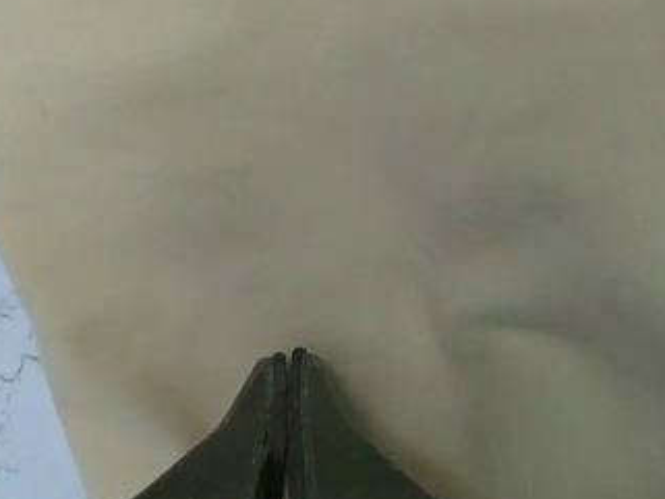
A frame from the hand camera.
The cream cloth at <556, 77> to point <307, 54>, how far?

3.8cm

Of the cream cloth at <556, 77> and point <129, 114>, is the latter farther from the camera?

Yes

how far away is point <291, 32> from the camera in this shot

12.8cm

Determine the distance from point <201, 272> to point <291, 32>.

4.6cm

